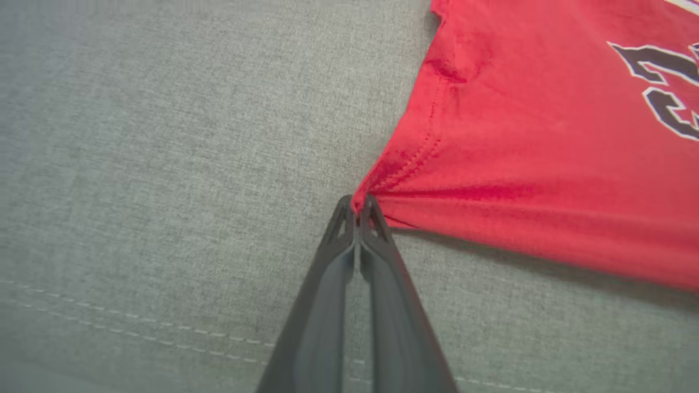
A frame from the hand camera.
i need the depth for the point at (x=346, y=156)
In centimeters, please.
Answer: 11.8 centimeters.
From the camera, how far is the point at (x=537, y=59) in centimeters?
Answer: 16.0 centimeters.
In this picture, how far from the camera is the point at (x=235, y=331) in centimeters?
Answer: 9.3 centimeters.
